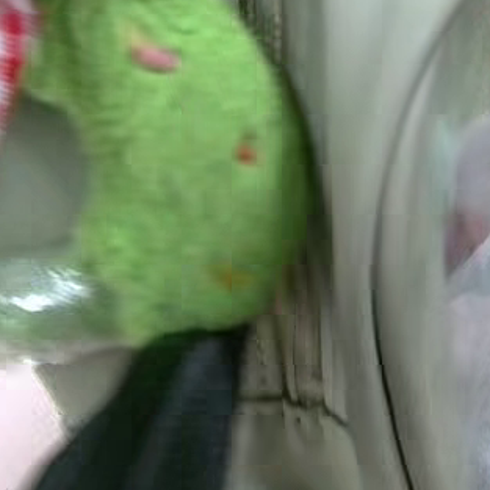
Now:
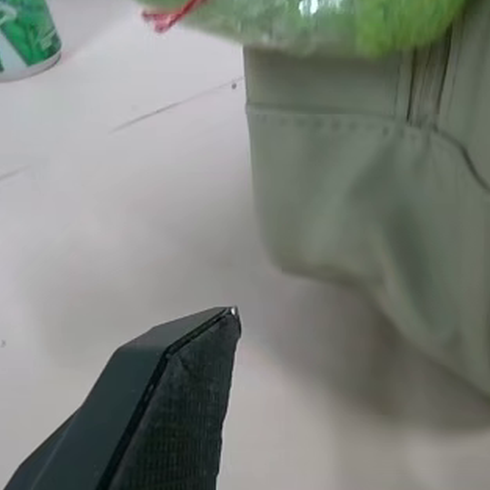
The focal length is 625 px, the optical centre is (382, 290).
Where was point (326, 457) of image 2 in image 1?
out of view
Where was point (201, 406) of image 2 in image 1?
on the gripper
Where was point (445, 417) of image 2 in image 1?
out of view
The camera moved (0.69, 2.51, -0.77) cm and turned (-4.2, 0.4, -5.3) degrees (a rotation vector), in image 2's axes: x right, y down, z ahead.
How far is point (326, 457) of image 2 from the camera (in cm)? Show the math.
Same point in image 1: out of view, so can't triangulate
Estimated depth ≈ 16.5 cm
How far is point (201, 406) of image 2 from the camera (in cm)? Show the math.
Same point in image 1: it moves with the camera, so can't triangulate
Estimated depth ≈ 8.4 cm
